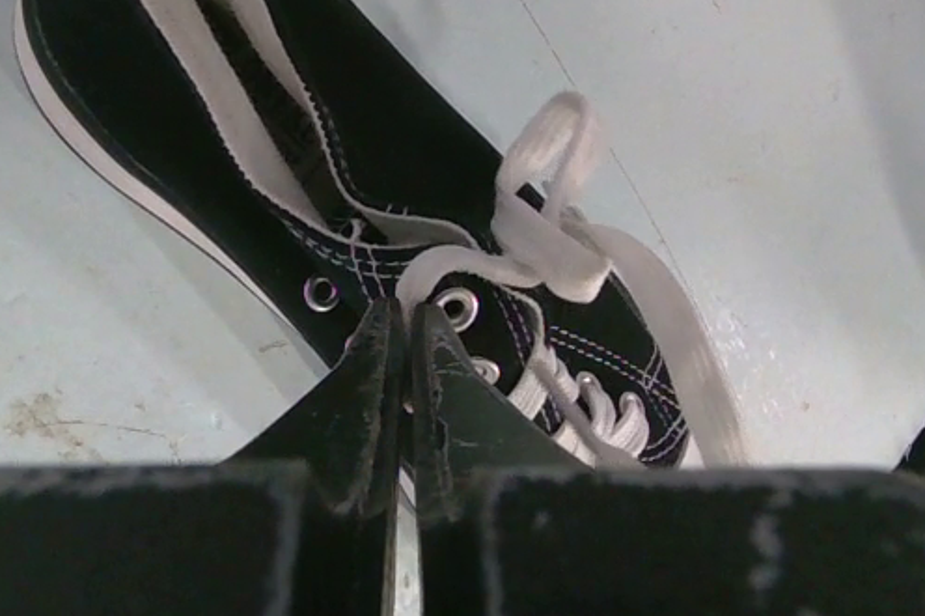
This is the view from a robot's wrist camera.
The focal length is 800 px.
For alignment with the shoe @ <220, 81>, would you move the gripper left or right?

left

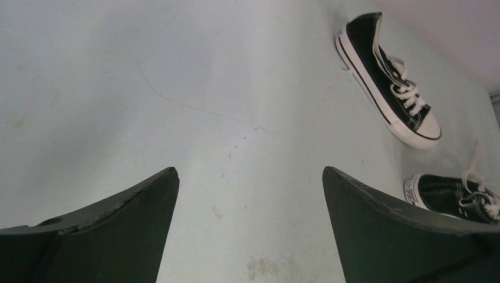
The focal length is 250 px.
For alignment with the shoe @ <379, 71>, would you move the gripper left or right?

right

